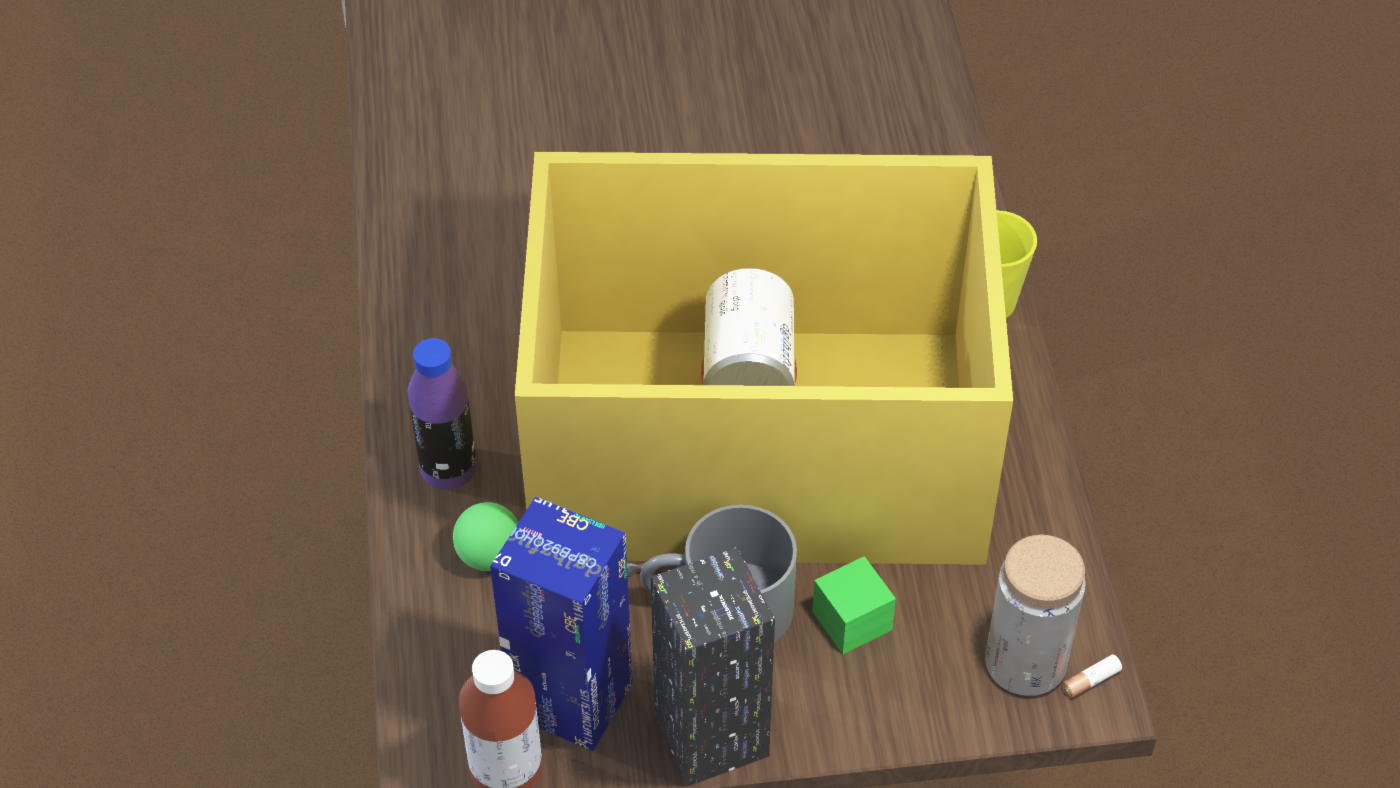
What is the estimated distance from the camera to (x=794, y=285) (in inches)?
80.74

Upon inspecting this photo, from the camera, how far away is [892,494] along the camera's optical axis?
187.3 cm

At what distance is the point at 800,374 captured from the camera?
6.799 ft

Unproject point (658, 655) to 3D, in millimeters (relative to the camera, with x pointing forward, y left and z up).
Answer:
(1767, 31, -198)

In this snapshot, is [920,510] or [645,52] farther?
[645,52]

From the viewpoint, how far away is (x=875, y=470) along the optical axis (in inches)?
72.75

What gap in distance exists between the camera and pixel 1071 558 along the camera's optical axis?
178.1cm

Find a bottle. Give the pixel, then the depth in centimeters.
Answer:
[441, 417], 192.0 centimeters

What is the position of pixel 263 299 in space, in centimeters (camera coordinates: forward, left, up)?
(333.6, 62.4, 13.5)

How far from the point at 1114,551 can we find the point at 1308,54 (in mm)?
1027

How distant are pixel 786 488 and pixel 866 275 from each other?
25.9 centimetres

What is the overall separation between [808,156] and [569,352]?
0.302 meters

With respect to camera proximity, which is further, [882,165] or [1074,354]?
[1074,354]

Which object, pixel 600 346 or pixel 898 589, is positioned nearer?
pixel 898 589

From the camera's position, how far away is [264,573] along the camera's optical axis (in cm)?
304.1

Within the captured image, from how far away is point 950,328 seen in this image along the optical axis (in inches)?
82.42

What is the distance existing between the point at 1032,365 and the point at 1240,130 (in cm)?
159.7

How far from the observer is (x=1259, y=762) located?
286.4cm
